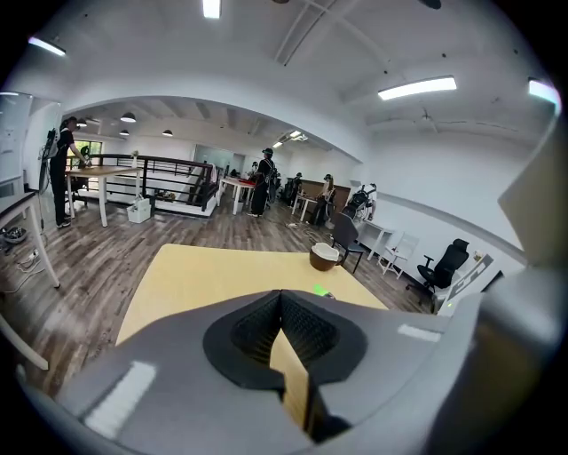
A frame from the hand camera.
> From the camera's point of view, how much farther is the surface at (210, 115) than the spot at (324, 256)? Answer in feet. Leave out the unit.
11.1
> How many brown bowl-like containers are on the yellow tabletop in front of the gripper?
There is one brown bowl-like container on the tabletop.
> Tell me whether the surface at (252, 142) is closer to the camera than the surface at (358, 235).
No
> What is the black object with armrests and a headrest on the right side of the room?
An office chair
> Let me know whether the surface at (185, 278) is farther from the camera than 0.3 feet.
Yes
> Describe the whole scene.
A gripper is held over a light yellow tabletop in a large white room with a wood-look floor. Several other tables and chairs are spread around, and people in dark clothes stand at tables farther back. Bright lights hang from the ceiling, and a dark railing runs along an opening at the back left.
